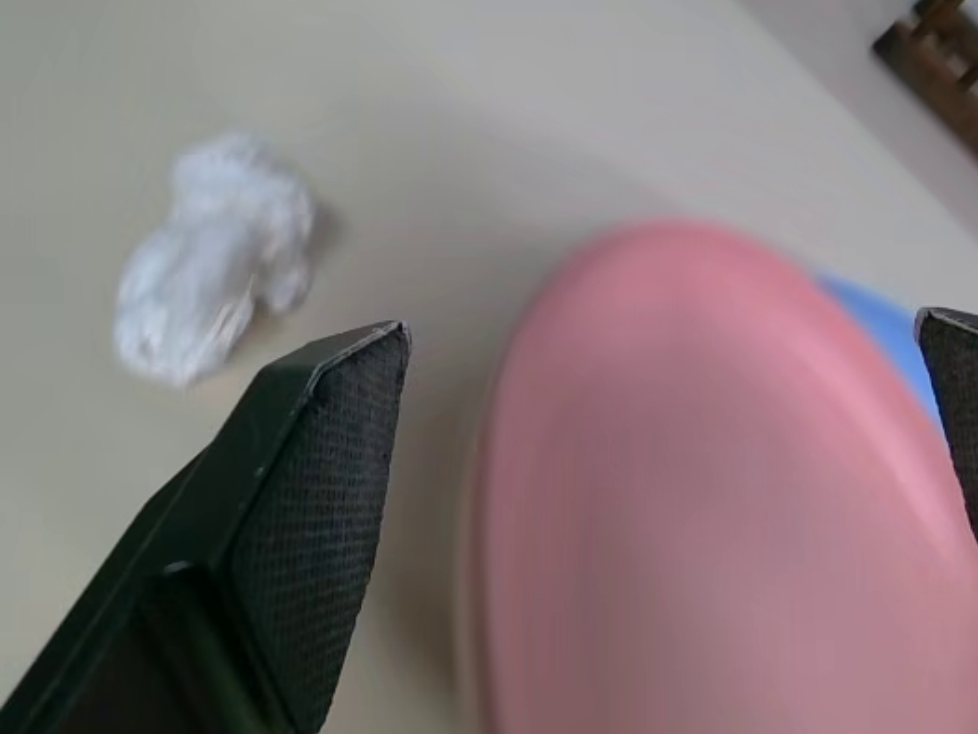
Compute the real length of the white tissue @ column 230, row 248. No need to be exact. 2 inches.
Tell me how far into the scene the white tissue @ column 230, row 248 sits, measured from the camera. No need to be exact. 6 inches.
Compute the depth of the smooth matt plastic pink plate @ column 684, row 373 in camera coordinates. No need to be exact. 8 inches.
